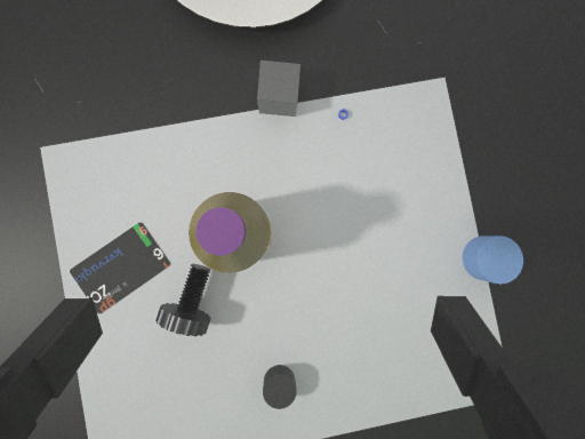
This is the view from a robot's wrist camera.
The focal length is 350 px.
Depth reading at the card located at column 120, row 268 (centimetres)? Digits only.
35.4
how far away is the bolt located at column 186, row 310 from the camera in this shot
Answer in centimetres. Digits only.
32.5
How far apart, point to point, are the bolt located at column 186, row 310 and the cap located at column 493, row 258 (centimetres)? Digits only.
29.5
